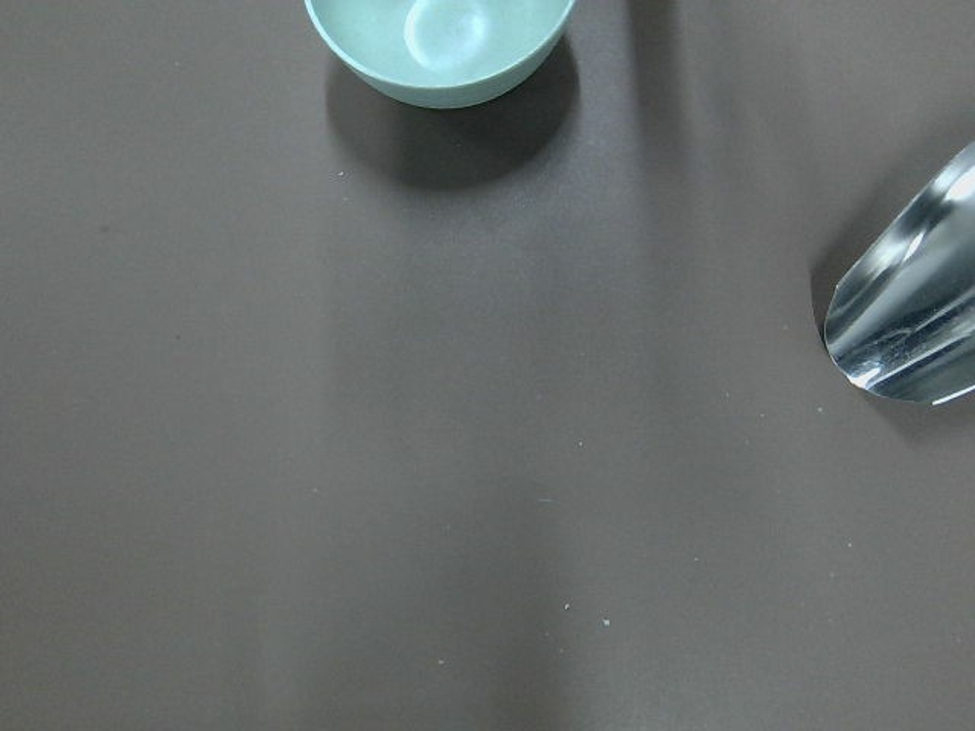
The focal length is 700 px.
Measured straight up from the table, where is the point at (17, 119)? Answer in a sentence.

Its height is 0.0 centimeters.

